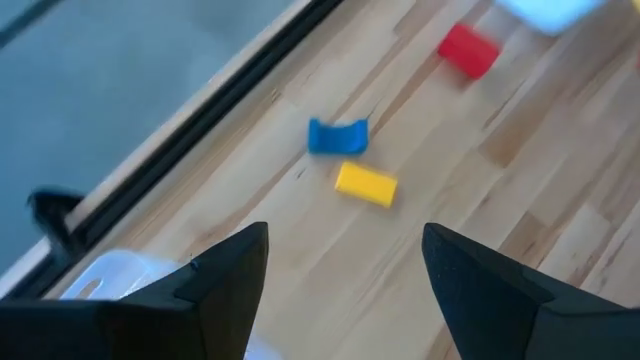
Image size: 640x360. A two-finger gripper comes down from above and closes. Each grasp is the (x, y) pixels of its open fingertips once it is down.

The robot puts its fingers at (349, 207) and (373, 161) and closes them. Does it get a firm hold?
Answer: Yes

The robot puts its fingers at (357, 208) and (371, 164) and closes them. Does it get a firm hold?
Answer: Yes

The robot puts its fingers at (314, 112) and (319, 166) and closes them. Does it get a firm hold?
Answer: Yes

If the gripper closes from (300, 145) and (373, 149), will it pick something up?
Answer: Yes

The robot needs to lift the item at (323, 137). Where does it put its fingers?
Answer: [[306, 120], [367, 156]]

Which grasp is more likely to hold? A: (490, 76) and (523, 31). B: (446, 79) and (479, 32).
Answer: B

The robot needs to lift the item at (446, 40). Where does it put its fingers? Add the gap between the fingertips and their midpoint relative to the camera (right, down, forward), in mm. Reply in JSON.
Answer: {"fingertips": [[441, 34], [485, 80]], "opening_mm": 75, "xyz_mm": [167, -149, 381]}

